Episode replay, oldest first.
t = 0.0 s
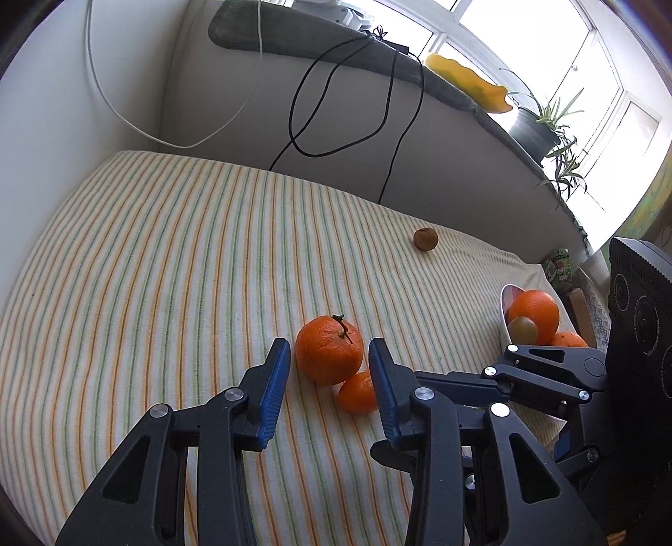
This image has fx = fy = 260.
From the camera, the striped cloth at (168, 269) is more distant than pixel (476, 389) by 0.026 m.
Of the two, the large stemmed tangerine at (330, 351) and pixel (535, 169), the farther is pixel (535, 169).
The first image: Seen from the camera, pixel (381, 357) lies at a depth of 0.102 m.
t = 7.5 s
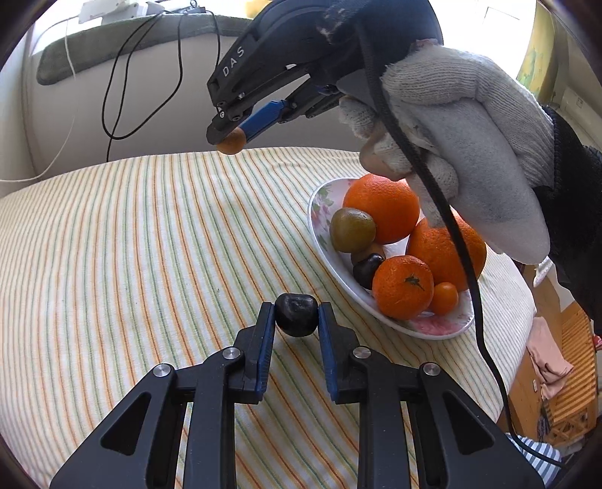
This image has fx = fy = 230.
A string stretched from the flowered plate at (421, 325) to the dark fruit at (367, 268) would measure 0.054 m.
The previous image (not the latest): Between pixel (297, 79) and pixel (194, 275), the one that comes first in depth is pixel (194, 275).
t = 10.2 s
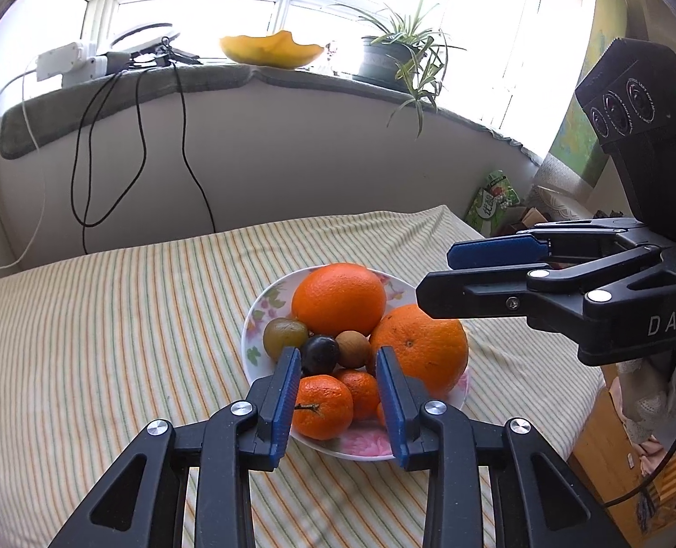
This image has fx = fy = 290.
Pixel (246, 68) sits 0.315 m from the camera.
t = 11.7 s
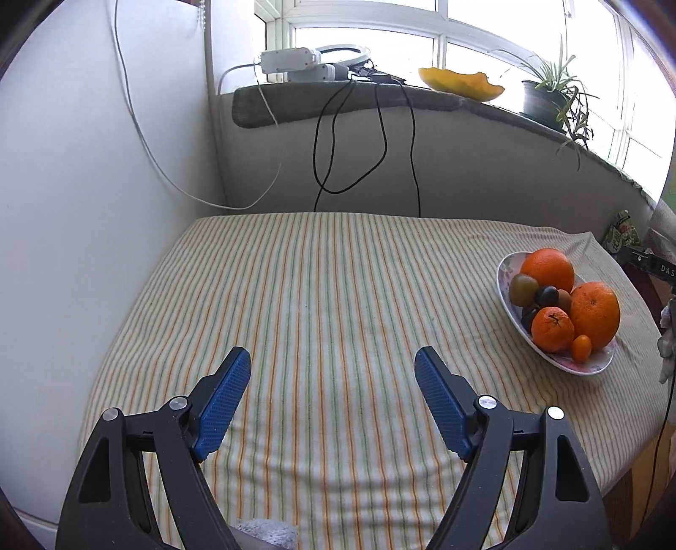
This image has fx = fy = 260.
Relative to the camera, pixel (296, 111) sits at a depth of 0.379 m.
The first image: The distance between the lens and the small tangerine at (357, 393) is 0.124 m.
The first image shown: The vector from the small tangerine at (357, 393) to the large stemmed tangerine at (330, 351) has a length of 0.028 m.
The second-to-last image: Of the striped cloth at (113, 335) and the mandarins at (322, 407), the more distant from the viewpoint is the striped cloth.
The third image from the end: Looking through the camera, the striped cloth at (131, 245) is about 0.139 m away.
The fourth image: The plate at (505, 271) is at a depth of 0.235 m.
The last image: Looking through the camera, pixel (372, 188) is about 0.471 m away.
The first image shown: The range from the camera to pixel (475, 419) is 0.065 m.
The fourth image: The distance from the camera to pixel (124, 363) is 0.179 m.
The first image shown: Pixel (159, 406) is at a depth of 0.064 m.
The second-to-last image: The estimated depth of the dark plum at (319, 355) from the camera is 0.164 m.
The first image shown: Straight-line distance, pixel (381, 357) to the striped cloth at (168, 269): 0.131 m.
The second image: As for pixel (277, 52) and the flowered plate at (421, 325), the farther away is the flowered plate at (421, 325).
